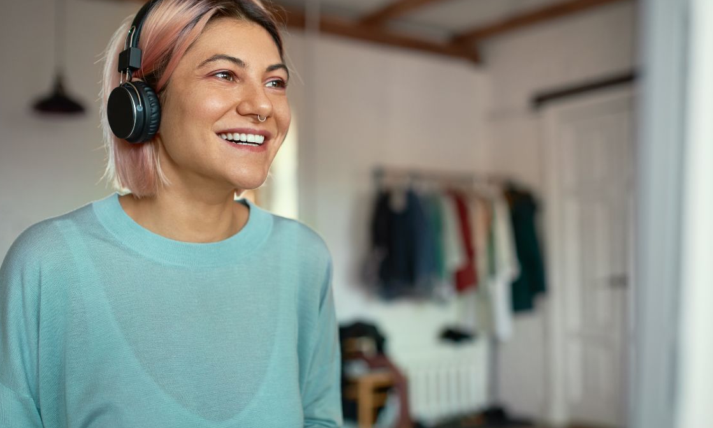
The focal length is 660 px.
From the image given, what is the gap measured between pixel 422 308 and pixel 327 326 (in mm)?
2678

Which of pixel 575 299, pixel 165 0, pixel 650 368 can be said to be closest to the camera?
pixel 165 0

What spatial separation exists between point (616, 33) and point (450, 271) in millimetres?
1386

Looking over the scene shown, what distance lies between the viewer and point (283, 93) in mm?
687

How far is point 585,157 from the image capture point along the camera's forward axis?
3.38m

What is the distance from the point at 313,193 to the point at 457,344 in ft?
3.72

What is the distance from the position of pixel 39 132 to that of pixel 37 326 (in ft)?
1.01

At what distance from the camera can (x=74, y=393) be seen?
62cm

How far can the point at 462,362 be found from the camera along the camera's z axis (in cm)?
359

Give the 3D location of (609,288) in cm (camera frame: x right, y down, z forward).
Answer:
(123, 36, 324)

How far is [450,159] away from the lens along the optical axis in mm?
3698

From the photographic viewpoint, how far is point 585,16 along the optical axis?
10.9 ft

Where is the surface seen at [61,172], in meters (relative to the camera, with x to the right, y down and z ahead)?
(-0.33, -0.05, 0.74)

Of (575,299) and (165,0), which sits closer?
(165,0)

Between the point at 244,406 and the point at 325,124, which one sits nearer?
the point at 244,406

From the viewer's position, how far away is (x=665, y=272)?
1.06 m

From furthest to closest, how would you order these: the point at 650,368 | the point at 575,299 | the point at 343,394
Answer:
the point at 575,299 → the point at 343,394 → the point at 650,368

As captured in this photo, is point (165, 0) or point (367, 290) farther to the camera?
point (367, 290)

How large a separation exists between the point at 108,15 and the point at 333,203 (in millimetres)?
2432

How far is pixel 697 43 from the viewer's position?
110 centimetres

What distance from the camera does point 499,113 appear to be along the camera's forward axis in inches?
150

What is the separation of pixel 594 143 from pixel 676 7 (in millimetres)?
2370

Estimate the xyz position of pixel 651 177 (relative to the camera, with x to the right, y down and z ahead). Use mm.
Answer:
(472, -59, 1066)
